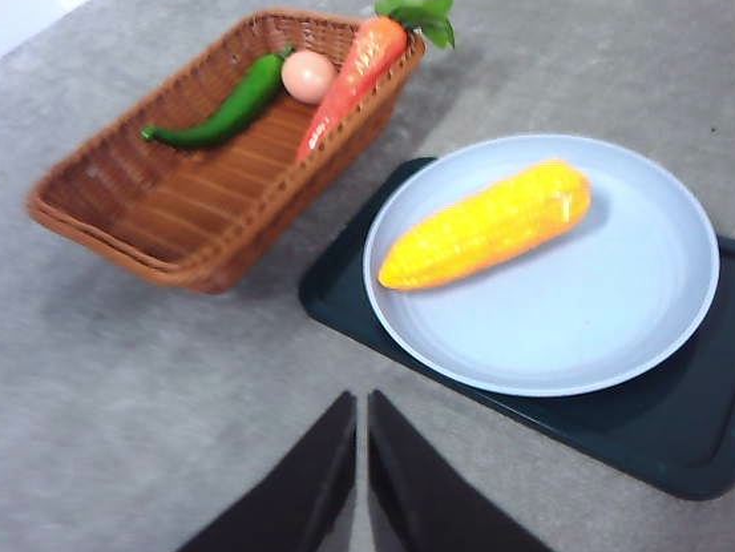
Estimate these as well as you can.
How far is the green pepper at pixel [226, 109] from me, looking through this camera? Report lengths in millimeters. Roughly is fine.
The depth is 509 mm.
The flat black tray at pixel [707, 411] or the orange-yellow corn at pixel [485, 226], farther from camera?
The more distant is the orange-yellow corn.
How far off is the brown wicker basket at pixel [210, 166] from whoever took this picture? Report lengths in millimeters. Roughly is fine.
About 505 mm.
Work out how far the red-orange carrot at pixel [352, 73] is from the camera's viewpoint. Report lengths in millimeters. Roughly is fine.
It's roughly 450 mm from the lens.
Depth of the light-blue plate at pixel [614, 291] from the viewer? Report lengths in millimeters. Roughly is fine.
Roughly 353 mm from the viewpoint.
